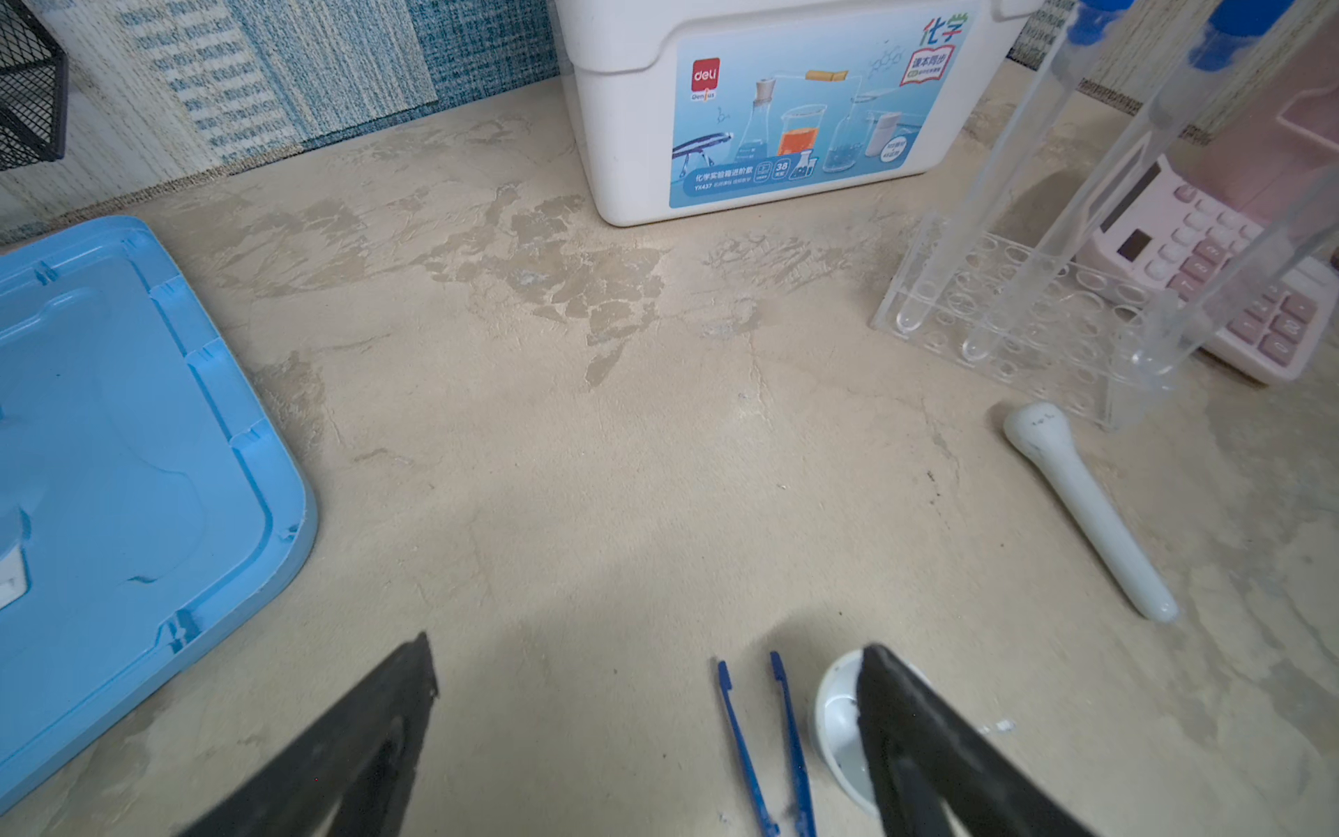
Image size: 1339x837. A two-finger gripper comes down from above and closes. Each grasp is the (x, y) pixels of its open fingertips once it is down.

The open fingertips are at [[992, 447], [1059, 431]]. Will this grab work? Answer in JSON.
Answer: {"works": true}

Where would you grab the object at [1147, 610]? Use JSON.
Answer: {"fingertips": [[1020, 497], [1112, 487]]}

